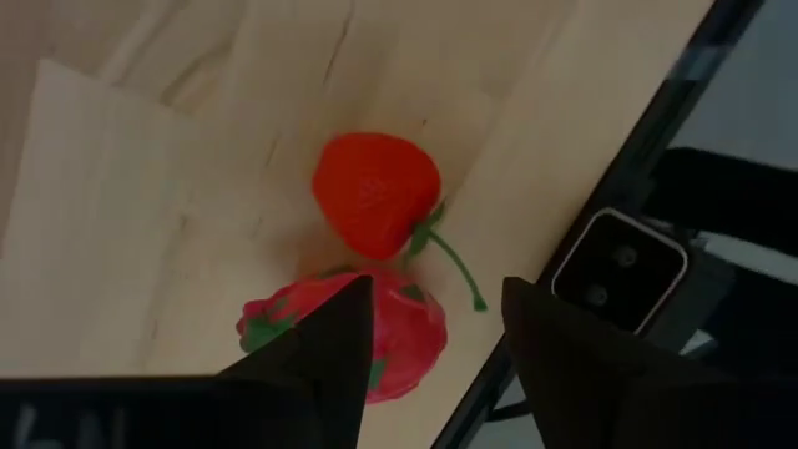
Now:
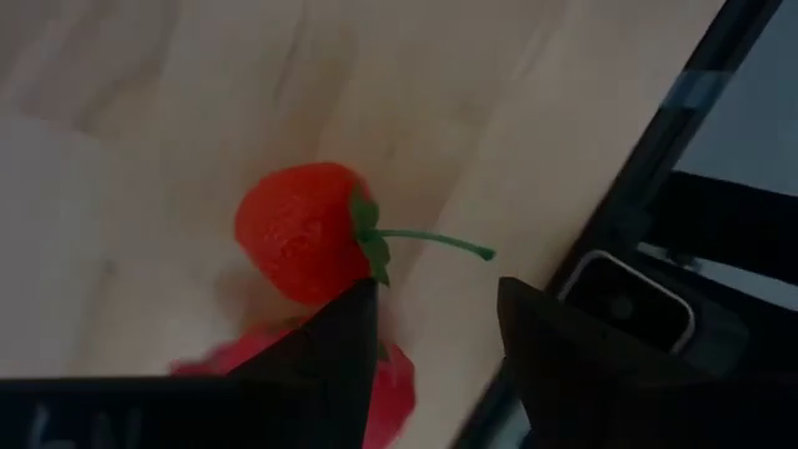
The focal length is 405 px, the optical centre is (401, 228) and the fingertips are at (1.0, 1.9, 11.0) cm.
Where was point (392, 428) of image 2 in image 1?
[426, 361]
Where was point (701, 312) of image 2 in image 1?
[694, 255]
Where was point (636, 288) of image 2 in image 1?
[639, 240]
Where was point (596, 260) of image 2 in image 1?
[603, 216]
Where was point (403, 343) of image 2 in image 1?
[434, 292]
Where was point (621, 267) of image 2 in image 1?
[625, 222]
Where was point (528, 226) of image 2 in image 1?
[544, 187]
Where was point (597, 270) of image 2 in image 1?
[605, 225]
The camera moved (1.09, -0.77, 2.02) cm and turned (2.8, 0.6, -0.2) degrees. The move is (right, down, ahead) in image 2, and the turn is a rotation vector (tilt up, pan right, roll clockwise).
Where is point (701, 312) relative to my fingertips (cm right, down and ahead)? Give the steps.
Match in image 1: (694, 255)
Lens distortion: small
Corrected for the turn = (694, 255) rotated by (-2.8, -0.6, 0.2) degrees = (689, 276)
Parallax in y = 276 − 312 = -36 px
Pixels from centre = 276 − 228 = 48 px
Depth = (focal length × move down − pixels from centre × move ahead) ÷ parallax = (405 × (-0.77) − 48 × 2.02) ÷ (-36) = (-311.85 − 96.96) ÷ (-36) = -408.81 ÷ (-36) = 11.4 cm
Right of the camera ≈ 8.6 cm
Down from the camera ≈ 2.4 cm
From the fingertips = (right, down, depth) − fingertips = (8.6, 2.4, 11.4) − (1.0, 1.9, 11.0) = (7.6, 0.5, 0.4) cm
If I closed now, would that point be between the fingertips? no
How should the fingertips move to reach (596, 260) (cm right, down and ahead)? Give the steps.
Match in image 1: (603, 216)
Lens distortion: small
Corrected for the turn = (603, 216) rotated by (-2.8, -0.6, 0.2) degrees = (598, 237)
Parallax in y = 237 − 260 = -23 px
Pixels from centre = 237 − 228 = 9 px
Depth = (focal length × move down − pixels from centre × move ahead) ÷ parallax = (405 × (-0.77) − 9 × 2.02) ÷ (-23) = (-311.85 − 18.18) ÷ (-23) = -330.03 ÷ (-23) = 14.3 cm
Right of the camera = (x − centre x) × depth ÷ focal length = (596 − 401) × 14.3 ÷ 405 = 6.9 cm
Down from the camera = (y − centre y) × depth ÷ focal length = (260 − 228) × 14.3 ÷ 405 = 1.1 cm
From the fingertips = (right, down, depth) − fingertips = (6.9, 1.1, 14.3) − (1.0, 1.9, 11.0) = (5.9, -0.8, 3.3) cm
If I closed now, would that point be between the fingertips? no
